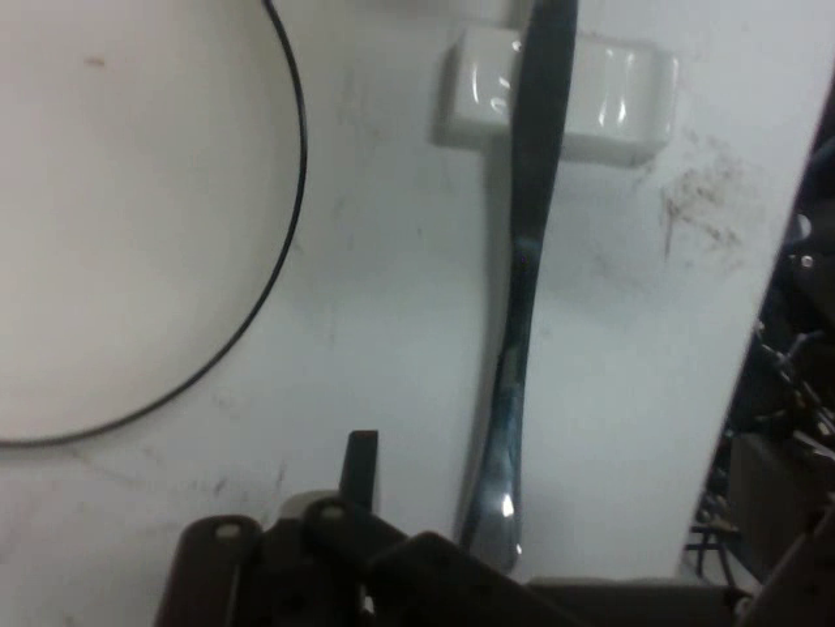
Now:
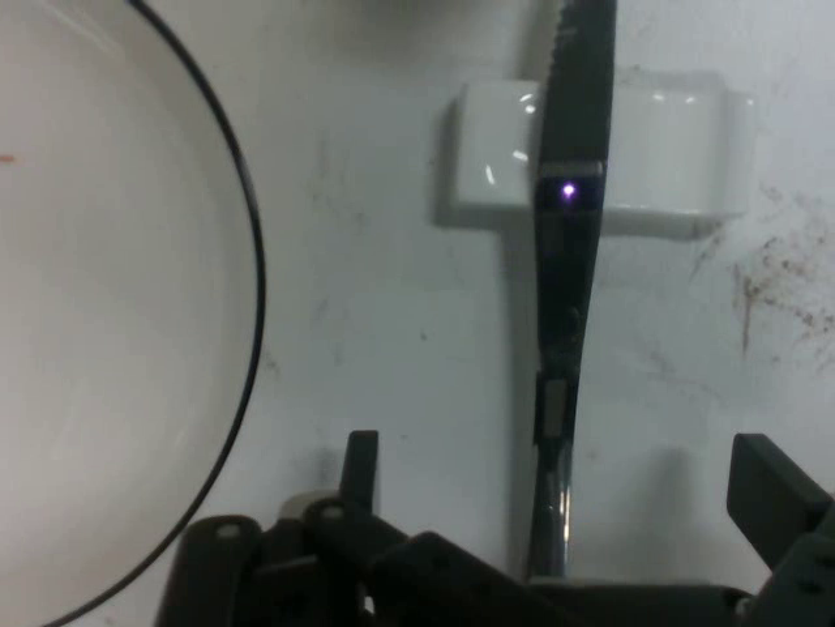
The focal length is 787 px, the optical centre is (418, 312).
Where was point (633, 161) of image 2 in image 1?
[589, 97]
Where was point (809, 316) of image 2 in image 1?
[717, 233]
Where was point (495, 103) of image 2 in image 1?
[486, 46]
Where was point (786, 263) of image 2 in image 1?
[700, 190]
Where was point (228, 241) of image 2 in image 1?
[267, 145]
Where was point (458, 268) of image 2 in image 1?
[449, 179]
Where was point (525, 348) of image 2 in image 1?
[498, 245]
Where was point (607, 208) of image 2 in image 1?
[567, 132]
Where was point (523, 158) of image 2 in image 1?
[507, 87]
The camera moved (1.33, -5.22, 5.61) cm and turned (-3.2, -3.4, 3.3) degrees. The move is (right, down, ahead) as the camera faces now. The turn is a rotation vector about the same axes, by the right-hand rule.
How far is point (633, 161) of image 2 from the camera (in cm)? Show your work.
Match in image 1: (589, 97)
Lens distortion: small
With the camera's turn undone = (589, 97) rotated by (3.2, 3.4, -3.3) degrees = (628, 34)
Shift in y = 34 - 161 = -127 px
Pixels from centre = 34 - 312 = -278 px
Depth = (focal length × move down - pixels from centre × move ahead) / shift = (787 × (-5.22) - (-278) × 5.61) / (-127) = (-4108.14 - (-1559.58)) / (-127) = -2548.56 / (-127) = 20.1 cm
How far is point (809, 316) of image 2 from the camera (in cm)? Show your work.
Match in image 1: (717, 233)
Lens distortion: small
With the camera's turn undone = (717, 233) rotated by (3.2, 3.4, -3.3) degrees = (768, 167)
Shift in y = 167 - 316 = -149 px
Pixels from centre = 167 - 312 = -145 px
Depth = (focal length × move down - pixels from centre × move ahead) / shift = (787 × (-5.22) - (-145) × 5.61) / (-149) = (-4108.14 - (-813.45)) / (-149) = -3294.69 / (-149) = 22.1 cm
